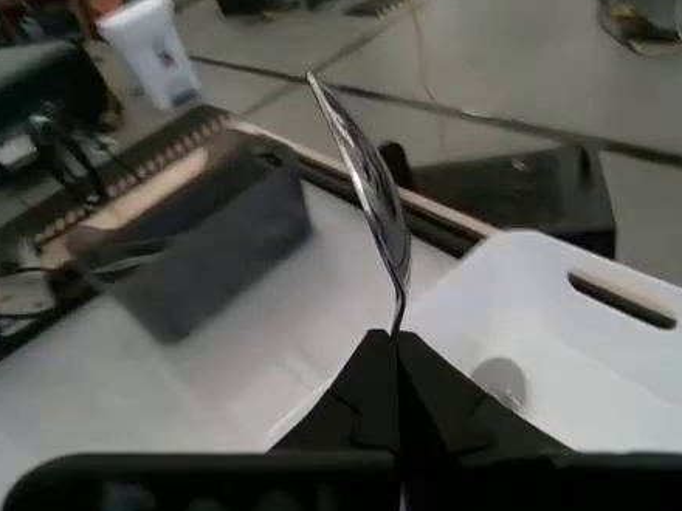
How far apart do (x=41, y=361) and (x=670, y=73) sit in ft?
7.625

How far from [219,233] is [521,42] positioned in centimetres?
257.0

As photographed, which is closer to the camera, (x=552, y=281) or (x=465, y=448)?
(x=465, y=448)

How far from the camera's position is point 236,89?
3025 millimetres

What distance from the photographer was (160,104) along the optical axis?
3360 millimetres

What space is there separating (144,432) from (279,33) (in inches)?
145.21

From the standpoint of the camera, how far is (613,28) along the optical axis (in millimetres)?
2362

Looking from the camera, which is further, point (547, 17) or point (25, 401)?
point (547, 17)

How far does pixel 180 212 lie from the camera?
1.512 feet

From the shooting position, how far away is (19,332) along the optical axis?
490 mm

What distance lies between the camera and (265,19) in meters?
4.016

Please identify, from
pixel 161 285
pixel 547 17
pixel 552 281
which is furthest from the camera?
pixel 547 17

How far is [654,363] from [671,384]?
0.041 feet

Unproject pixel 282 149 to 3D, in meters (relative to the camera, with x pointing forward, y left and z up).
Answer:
(0.446, 0.052, 0.094)

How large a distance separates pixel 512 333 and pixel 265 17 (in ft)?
14.019

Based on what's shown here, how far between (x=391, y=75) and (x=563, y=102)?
0.920 m

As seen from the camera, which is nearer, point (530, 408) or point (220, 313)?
point (530, 408)

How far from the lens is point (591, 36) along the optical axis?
2.374 m

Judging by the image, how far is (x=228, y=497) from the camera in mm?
34

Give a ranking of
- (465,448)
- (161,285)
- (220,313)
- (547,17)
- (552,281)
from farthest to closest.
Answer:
(547,17)
(220,313)
(161,285)
(552,281)
(465,448)

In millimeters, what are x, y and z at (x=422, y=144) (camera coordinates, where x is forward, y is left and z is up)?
(2072, -335, 456)

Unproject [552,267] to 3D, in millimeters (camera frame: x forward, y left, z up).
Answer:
(296, -126, -7)

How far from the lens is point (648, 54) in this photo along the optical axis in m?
2.111
